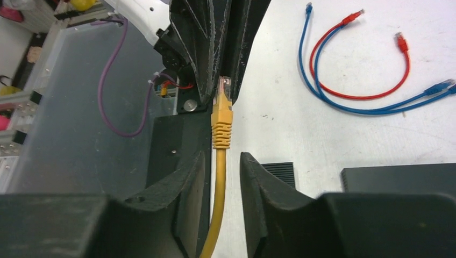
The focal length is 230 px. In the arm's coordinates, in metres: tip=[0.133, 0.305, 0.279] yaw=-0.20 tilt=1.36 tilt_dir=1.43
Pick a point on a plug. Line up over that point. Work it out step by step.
Plug: at (442, 85)
Going straight down, the gripper lands at: (221, 157)
Error right in the picture ~ 0.311 m
Error up in the picture ~ 0.191 m
Picture right, in the arm's axes = (cos(yaw), sin(yaw)) = (cos(-0.20), sin(-0.20)) = (0.980, -0.199)
Picture up, in the arm's axes = (-sin(yaw), cos(yaw)) = (0.199, 0.980)
Move = error right * picture right + error up * picture up = 0.311 * (0.980, -0.199) + 0.191 * (0.199, 0.980) = (0.343, 0.125) m
New position = tip + move = (0.133, 0.305) + (0.343, 0.125) = (0.476, 0.430) m
Distance to move = sqrt(0.343**2 + 0.125**2) = 0.365 m
Lined up already (within 0.02 m)? 0.365 >= 0.02, so no
